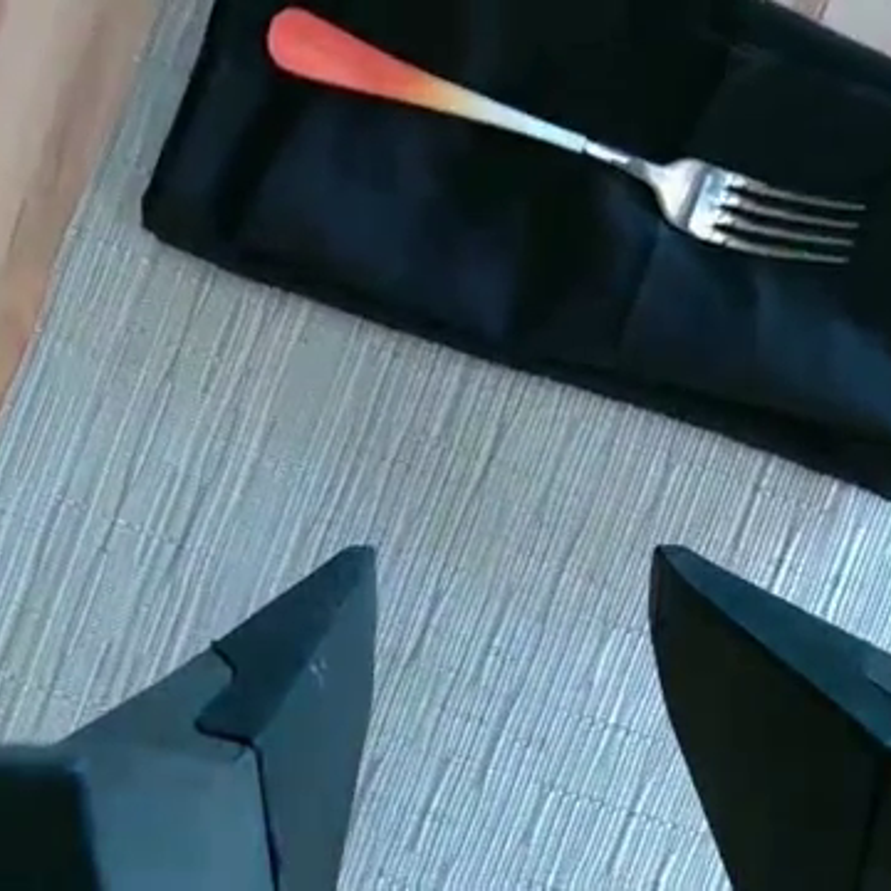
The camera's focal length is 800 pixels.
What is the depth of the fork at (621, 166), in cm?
23.0
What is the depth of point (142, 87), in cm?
23.5
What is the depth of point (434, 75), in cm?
22.8
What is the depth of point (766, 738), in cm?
7.5
